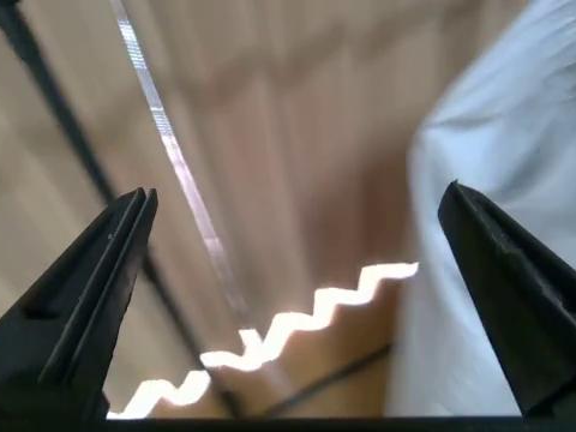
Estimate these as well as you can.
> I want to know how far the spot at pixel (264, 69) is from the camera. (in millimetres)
673
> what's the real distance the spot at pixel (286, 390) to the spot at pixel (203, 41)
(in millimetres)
940
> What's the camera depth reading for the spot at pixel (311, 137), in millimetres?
802
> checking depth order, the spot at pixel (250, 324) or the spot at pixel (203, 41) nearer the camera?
spot at pixel (203, 41)
